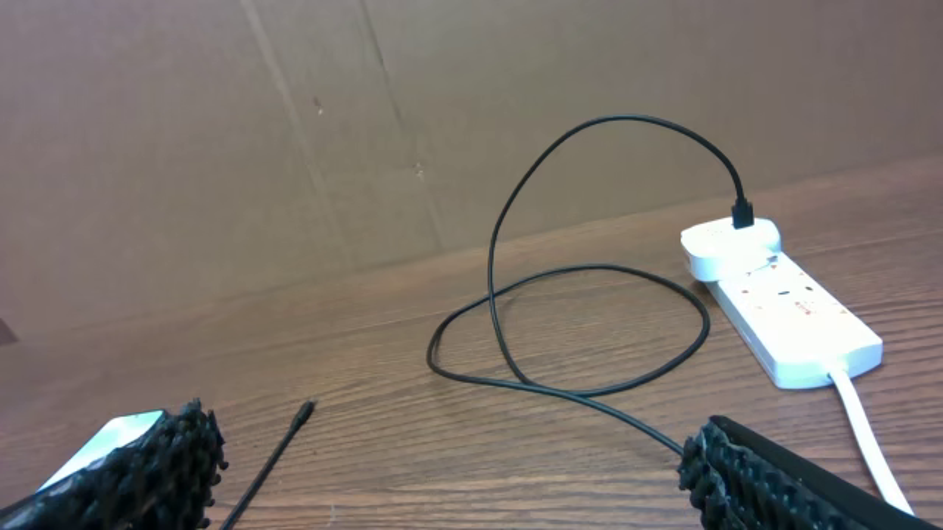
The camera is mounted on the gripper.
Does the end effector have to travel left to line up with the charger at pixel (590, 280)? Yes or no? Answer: no
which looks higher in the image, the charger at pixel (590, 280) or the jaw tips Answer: the charger at pixel (590, 280)
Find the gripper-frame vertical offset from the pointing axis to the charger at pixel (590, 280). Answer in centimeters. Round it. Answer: 15 cm down
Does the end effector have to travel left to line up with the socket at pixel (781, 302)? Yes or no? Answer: no
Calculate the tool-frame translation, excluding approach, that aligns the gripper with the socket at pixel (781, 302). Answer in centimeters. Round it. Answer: 22 cm right and 10 cm down
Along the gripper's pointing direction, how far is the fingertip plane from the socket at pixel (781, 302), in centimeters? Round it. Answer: 23 cm
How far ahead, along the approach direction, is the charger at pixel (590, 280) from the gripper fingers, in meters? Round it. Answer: 0.37 m
